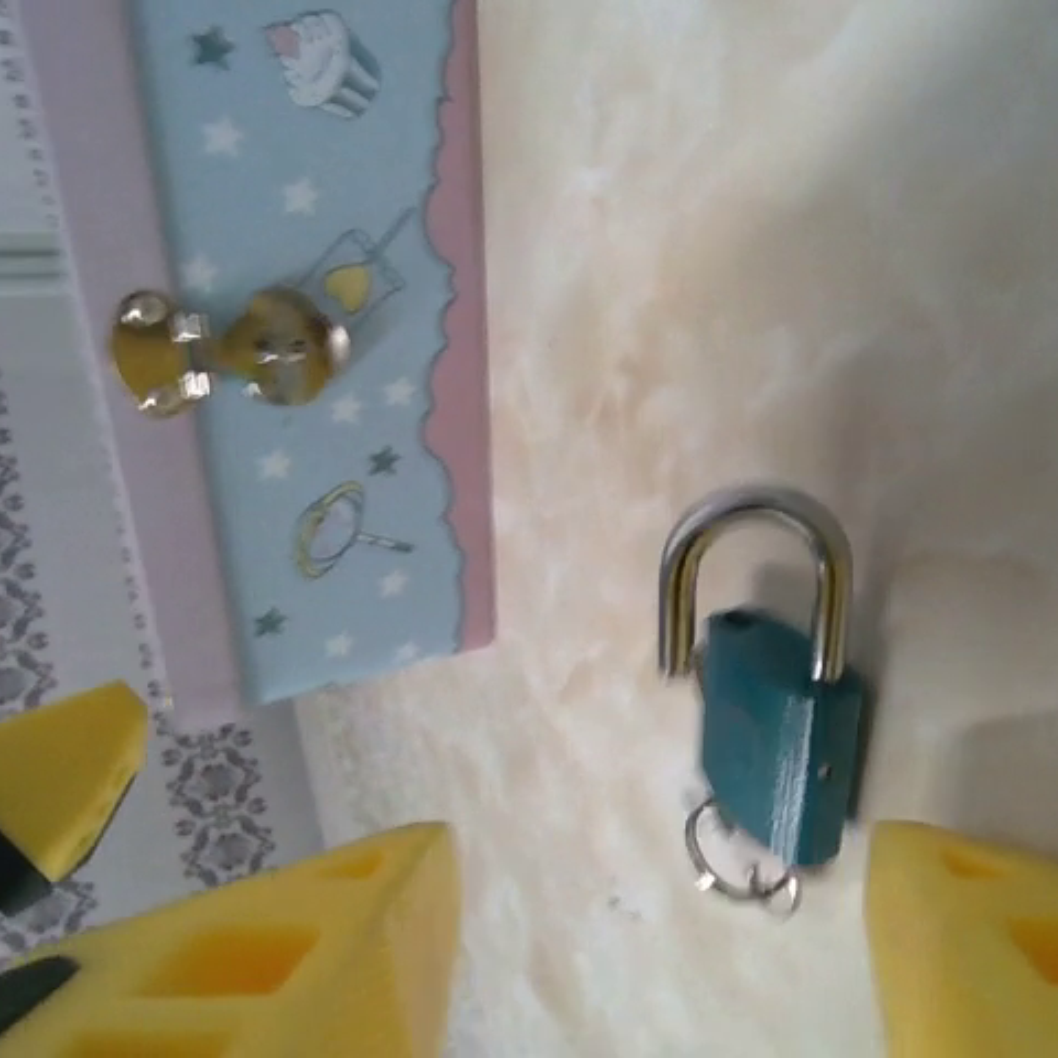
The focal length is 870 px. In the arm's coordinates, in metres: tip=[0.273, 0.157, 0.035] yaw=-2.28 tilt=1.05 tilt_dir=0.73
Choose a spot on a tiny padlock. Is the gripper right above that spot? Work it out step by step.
Tiny padlock: pixel (779, 688)
Going straight down, the gripper lands at: (798, 811)
Error right in the picture ≈ -0.005 m
Error up in the picture ≈ 0.014 m
Picture right, in the arm's axes = (cos(yaw), sin(yaw)) = (cos(-2.28), sin(-2.28)) = (-0.651, -0.759)
Picture up, in the arm's axes = (-sin(yaw), cos(yaw)) = (0.759, -0.651)
Move = error right × picture right + error up × picture up = -0.005 × (-0.651, -0.759) + 0.014 × (0.759, -0.651) = (0.014, -0.005) m
New position = tip + move = (0.273, 0.157) + (0.014, -0.005) = (0.287, 0.152) m
Length of the move = √(0.014² + (-0.005)²) = 0.015 m
Lined up (within 0.02 m)? 0.015 < 0.02, so yes
